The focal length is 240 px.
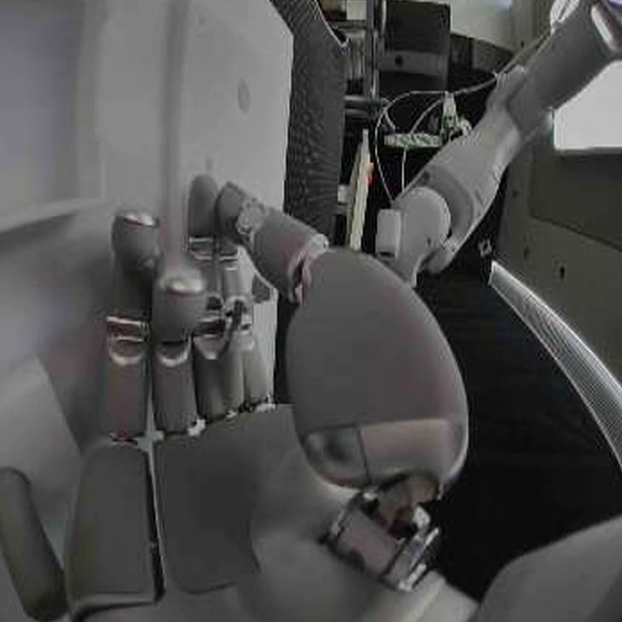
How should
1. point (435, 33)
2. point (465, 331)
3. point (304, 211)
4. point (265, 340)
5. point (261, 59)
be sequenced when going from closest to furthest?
point (261, 59) → point (265, 340) → point (304, 211) → point (435, 33) → point (465, 331)

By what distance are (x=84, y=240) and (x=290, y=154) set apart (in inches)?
9.73

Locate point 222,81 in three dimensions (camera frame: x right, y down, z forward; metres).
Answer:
(-0.054, -0.117, 0.116)

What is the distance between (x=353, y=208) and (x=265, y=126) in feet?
3.814

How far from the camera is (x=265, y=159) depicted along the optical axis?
199 millimetres

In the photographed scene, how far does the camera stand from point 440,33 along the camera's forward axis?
714 mm

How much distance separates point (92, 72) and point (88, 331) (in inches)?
3.48

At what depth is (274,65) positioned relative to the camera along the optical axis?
0.176 metres

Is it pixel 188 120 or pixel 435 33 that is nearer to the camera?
pixel 188 120

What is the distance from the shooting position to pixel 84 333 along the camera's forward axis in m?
0.074

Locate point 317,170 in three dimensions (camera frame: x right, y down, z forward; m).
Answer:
(0.015, -0.195, 0.390)

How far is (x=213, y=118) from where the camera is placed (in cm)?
11.9

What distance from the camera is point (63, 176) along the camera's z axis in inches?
1.98

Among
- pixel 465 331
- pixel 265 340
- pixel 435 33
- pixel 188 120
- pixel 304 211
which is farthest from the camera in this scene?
pixel 465 331

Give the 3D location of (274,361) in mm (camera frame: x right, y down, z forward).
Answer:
(-55, 63, 365)

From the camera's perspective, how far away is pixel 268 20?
5.80 inches

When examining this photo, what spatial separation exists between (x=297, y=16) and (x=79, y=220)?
304 mm

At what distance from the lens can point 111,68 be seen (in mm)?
52

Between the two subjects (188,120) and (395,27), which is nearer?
(188,120)

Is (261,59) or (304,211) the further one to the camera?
(304,211)

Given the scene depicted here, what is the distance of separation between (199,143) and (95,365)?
112 millimetres

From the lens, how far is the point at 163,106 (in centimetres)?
8.4
